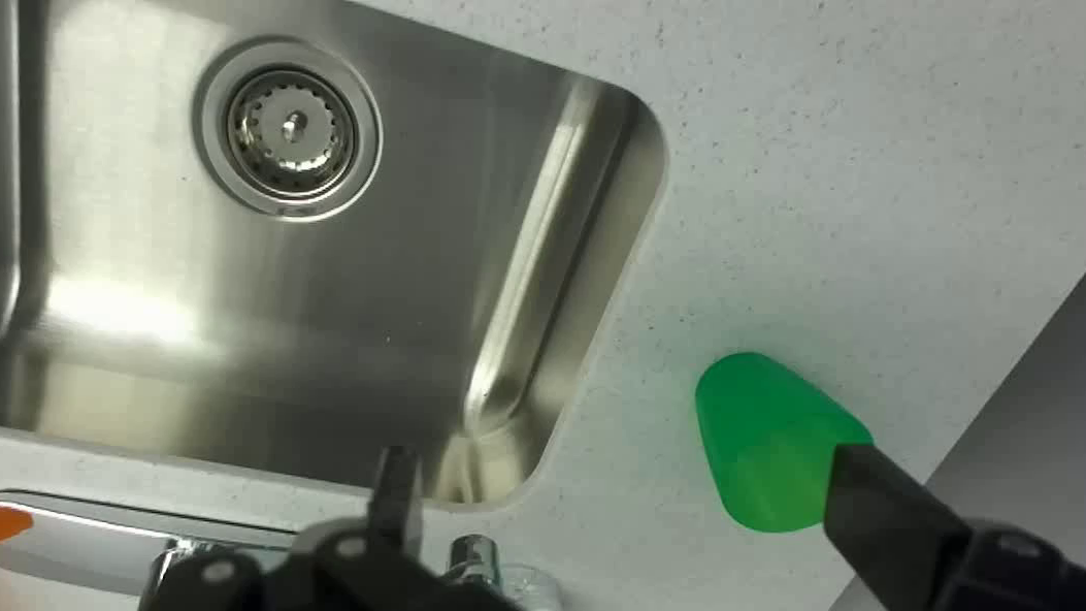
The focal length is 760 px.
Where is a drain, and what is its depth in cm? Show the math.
Location: (288, 132)
Opposite edges: (202, 87), (372, 171)
Size in the image = sqrt((372 - 202)^2 + (171 - 87)^2) = 190 px
Real size: about 11.9 cm
Depth = focal length * real size / size in the image = 760 * 11.9 / 190 = 47.6 cm
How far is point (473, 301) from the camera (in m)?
0.563
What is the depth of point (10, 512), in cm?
43.2
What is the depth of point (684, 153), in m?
0.369
